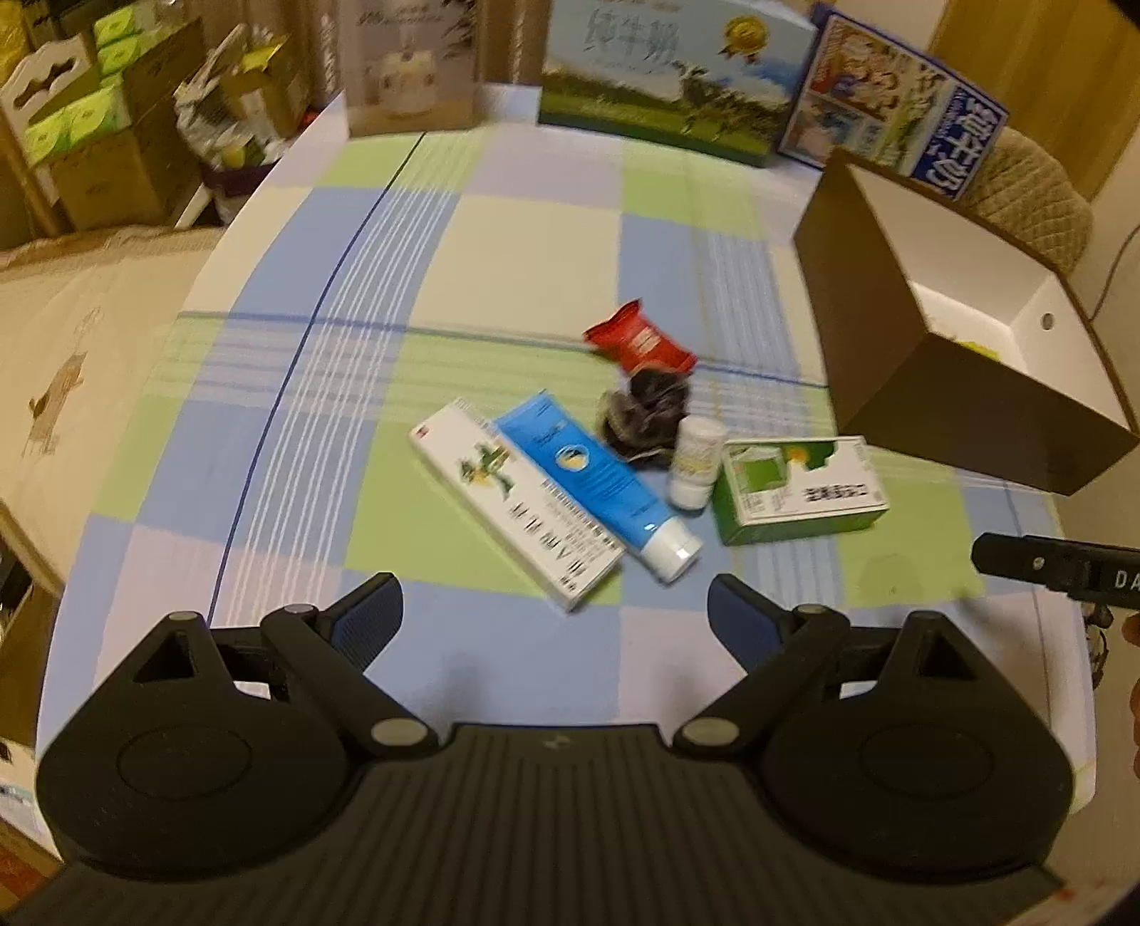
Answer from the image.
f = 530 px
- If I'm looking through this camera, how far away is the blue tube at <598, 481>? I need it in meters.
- 0.296 m from the camera.
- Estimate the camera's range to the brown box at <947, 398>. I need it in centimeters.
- Roughly 28.9 cm.
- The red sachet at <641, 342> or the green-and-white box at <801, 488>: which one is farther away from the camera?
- The red sachet is more distant.
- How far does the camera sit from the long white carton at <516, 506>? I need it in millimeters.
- Estimated at 265 mm.
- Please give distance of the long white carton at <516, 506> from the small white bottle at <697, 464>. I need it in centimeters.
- I'd say 10.0 cm.
